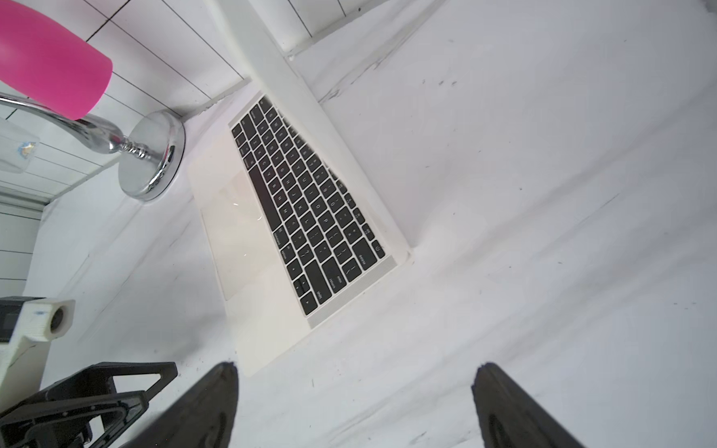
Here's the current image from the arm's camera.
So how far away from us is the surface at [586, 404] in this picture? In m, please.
Roughly 0.179 m.
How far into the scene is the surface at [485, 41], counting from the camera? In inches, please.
Roughly 10.4 in.
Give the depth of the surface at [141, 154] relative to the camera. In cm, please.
Roughly 45.0 cm.
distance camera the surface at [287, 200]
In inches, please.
Roughly 12.9 in.
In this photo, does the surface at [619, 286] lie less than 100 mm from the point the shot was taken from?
No.
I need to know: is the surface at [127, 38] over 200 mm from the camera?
Yes.
